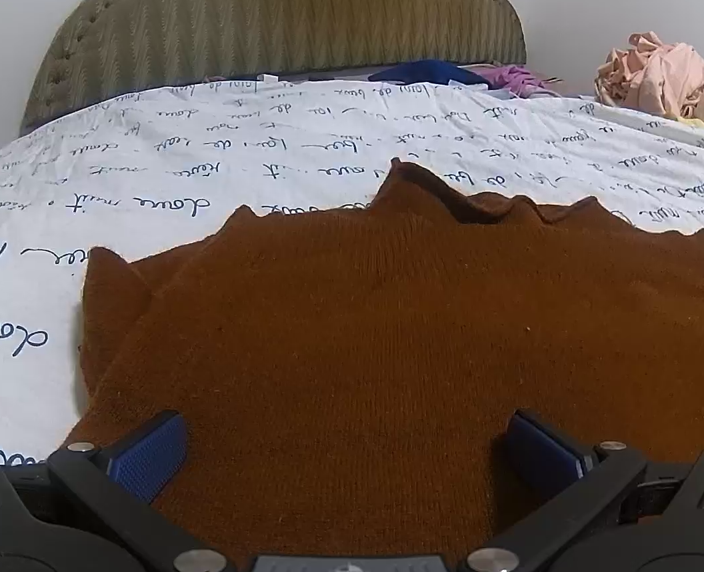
Looking through the camera, the spot at pixel (368, 479) is about 13.5 centimetres away.
The straight-line distance between the spot at pixel (219, 162) and the spot at pixel (359, 390) is 25.5 centimetres.
The spot at pixel (375, 300) and the spot at pixel (267, 193) differ in depth, and the closer of them is the spot at pixel (375, 300).
The spot at pixel (359, 390) has a depth from the camera of 16.7 centimetres.
